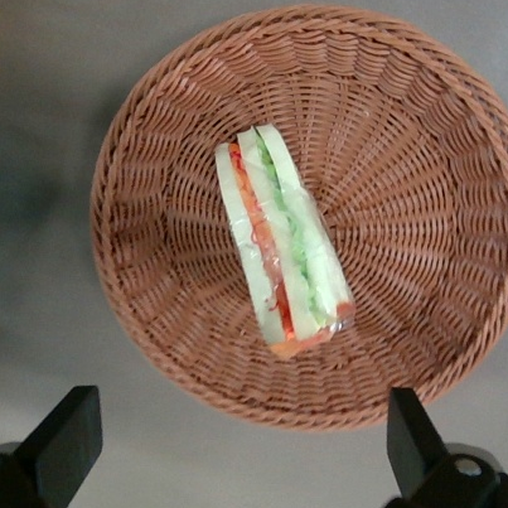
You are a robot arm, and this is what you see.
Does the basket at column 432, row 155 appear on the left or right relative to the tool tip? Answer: Right
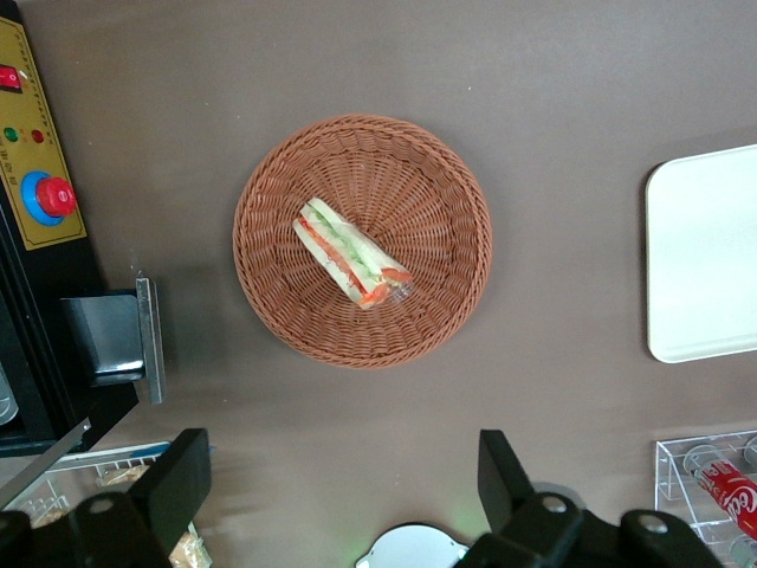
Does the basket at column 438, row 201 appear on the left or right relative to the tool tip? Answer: Right
